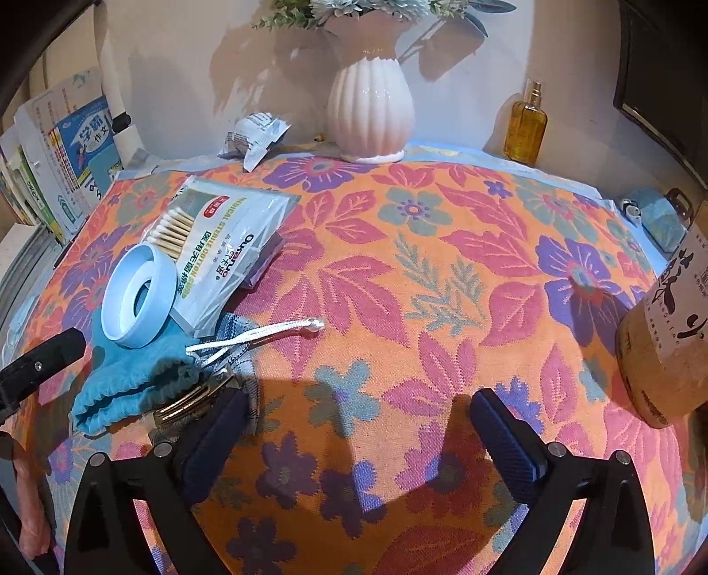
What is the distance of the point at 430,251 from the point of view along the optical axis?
172mm

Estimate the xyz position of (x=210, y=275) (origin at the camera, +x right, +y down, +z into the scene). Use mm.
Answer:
(-81, -21, 134)

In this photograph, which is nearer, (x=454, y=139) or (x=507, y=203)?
(x=507, y=203)

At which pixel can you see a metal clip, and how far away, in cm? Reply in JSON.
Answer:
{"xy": [195, 403], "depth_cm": 10.1}

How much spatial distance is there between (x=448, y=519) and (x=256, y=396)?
100 mm

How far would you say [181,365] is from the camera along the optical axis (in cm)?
9.9

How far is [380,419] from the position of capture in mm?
111

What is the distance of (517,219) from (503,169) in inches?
4.52

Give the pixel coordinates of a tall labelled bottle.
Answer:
[668, 327]

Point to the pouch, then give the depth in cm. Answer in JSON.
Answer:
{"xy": [133, 376], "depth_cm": 9.0}

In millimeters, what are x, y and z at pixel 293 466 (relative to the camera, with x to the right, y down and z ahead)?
(-27, 64, 99)

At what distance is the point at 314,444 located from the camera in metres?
0.105

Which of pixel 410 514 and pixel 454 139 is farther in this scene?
pixel 454 139

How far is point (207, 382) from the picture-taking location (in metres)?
0.105

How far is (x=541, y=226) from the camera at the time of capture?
0.191m

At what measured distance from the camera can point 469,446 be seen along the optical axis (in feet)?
0.333

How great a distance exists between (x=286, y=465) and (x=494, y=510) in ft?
0.303

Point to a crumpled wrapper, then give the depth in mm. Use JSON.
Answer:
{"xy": [255, 135], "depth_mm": 242}

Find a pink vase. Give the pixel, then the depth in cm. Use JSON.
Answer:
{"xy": [372, 115], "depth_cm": 20.5}

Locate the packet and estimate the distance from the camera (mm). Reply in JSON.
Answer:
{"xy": [226, 252], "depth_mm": 136}

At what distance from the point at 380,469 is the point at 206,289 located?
4.90 inches

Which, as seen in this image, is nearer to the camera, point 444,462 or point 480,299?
point 444,462

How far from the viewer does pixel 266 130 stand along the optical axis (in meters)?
0.242
